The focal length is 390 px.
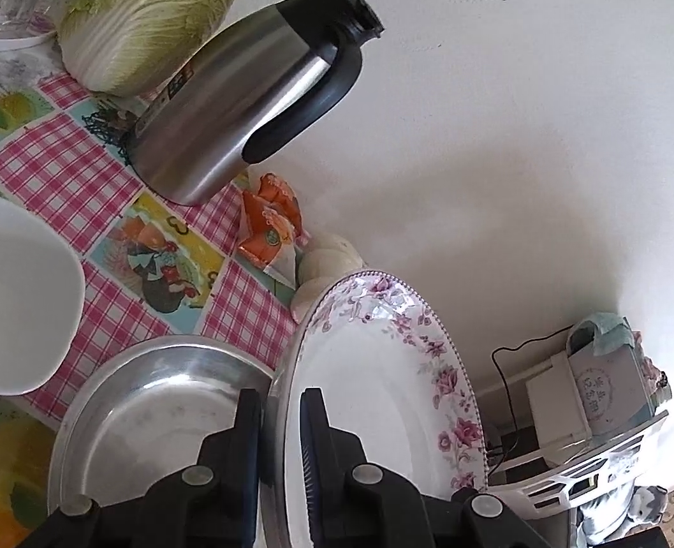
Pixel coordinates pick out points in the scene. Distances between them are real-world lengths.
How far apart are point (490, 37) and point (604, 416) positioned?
71.7 cm

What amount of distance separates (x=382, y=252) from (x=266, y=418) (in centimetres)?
59.1

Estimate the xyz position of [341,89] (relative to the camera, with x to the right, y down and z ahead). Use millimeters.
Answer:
(7, -141, 278)

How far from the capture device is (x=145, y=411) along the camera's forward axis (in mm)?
227

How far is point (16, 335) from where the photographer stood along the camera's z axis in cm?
18.8

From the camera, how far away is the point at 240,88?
1.026 feet

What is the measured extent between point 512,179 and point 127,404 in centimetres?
59.6

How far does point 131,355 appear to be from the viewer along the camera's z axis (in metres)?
0.205

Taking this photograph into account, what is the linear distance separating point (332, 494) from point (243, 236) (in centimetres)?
39.0

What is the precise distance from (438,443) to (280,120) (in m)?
0.252

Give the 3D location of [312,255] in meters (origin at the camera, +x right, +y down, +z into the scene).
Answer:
(-0.031, -0.023, 0.496)

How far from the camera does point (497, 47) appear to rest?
1.440 ft

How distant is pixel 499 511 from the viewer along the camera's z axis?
0.065 metres

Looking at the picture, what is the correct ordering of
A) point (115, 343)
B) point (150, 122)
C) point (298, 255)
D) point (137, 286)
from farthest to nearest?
1. point (298, 255)
2. point (150, 122)
3. point (137, 286)
4. point (115, 343)

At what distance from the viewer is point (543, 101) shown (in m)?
0.482

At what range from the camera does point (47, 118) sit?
278mm

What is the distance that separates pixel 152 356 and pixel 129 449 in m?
0.063

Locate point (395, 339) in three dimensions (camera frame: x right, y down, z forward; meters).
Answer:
(0.030, 0.033, 0.194)

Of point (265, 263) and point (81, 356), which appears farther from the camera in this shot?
point (265, 263)

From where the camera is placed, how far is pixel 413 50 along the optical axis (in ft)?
1.485

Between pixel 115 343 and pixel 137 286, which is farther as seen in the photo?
pixel 137 286

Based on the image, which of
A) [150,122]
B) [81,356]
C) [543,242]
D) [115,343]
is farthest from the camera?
[543,242]
